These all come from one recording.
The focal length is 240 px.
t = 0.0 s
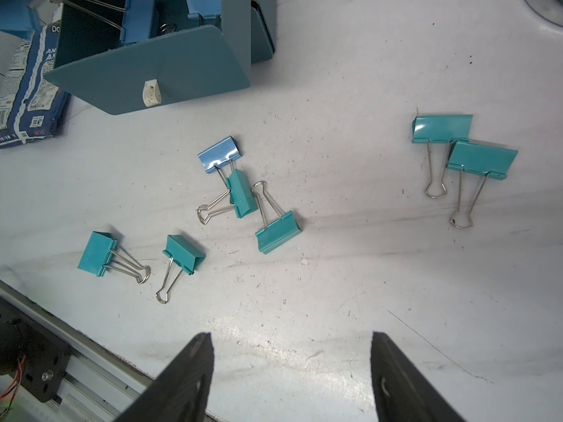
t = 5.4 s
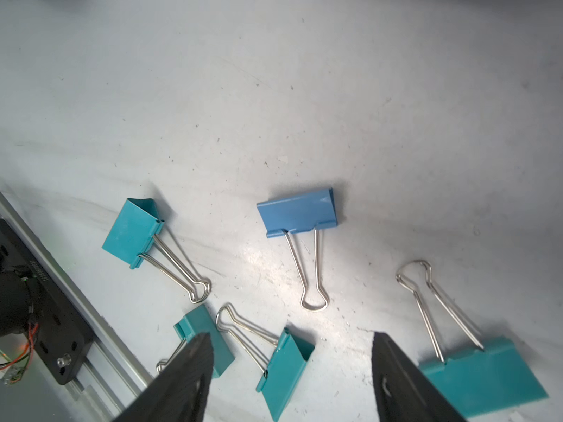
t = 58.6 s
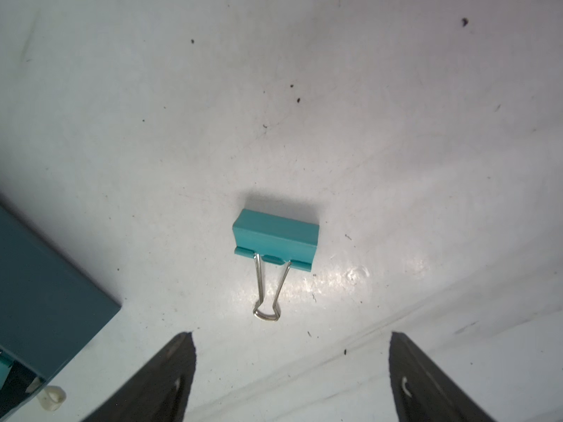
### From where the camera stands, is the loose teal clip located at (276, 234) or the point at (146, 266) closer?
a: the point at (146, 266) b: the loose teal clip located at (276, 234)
b: the loose teal clip located at (276, 234)

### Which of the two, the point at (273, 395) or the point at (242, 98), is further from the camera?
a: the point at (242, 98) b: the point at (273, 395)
b: the point at (273, 395)

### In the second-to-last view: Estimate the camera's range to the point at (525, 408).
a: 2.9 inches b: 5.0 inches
b: 5.0 inches

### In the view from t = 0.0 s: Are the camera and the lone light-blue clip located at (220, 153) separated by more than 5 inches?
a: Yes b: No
a: Yes

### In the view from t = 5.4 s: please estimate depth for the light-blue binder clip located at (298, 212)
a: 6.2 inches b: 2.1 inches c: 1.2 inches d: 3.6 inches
a: 6.2 inches

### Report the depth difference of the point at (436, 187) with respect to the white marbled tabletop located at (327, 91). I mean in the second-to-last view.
-0.9 inches

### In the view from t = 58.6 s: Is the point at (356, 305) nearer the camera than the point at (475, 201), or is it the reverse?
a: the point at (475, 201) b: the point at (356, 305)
a: the point at (475, 201)

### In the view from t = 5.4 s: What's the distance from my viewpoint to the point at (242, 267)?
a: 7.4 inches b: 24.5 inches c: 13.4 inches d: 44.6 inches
a: 7.4 inches

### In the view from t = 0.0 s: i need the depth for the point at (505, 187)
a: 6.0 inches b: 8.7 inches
b: 8.7 inches

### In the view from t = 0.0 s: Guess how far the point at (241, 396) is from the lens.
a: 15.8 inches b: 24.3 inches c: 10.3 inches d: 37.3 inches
c: 10.3 inches

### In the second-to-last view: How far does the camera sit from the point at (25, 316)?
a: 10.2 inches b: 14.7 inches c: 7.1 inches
a: 10.2 inches

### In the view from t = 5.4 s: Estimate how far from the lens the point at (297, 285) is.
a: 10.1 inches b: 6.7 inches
b: 6.7 inches

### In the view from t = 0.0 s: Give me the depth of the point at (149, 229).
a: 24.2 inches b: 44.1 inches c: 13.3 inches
c: 13.3 inches

